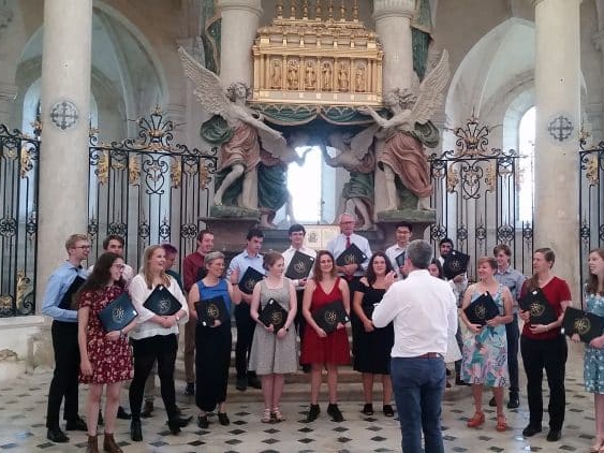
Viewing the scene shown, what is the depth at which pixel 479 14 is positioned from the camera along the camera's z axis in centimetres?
1845

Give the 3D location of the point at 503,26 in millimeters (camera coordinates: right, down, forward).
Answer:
(5372, -5333, 18384)

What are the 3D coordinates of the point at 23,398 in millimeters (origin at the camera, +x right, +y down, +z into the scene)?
(-3034, 1877, 7811)

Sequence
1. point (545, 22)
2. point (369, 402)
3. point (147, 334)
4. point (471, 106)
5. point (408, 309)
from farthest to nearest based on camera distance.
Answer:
point (471, 106) → point (545, 22) → point (369, 402) → point (147, 334) → point (408, 309)

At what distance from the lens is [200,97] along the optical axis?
1040 centimetres

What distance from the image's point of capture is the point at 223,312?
623cm

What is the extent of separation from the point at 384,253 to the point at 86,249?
8.62ft

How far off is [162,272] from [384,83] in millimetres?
6066

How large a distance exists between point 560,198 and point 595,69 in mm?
7889

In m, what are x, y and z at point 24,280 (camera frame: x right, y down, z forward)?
(-3.66, 0.72, 9.46)

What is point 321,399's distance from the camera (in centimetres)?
757

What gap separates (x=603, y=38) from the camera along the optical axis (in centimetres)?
1565

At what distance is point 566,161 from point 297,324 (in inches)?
191

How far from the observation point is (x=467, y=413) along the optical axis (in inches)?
274

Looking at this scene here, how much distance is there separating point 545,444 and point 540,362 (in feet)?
2.28

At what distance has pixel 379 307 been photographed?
455 centimetres

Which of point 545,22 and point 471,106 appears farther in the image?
point 471,106

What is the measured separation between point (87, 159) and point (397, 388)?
6.69m

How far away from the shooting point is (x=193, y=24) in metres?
17.7

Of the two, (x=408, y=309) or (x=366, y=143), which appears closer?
(x=408, y=309)

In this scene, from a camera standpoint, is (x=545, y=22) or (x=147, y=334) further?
(x=545, y=22)

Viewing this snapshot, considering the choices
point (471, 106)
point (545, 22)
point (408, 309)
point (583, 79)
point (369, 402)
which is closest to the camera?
point (408, 309)

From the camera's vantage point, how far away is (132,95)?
67.1ft
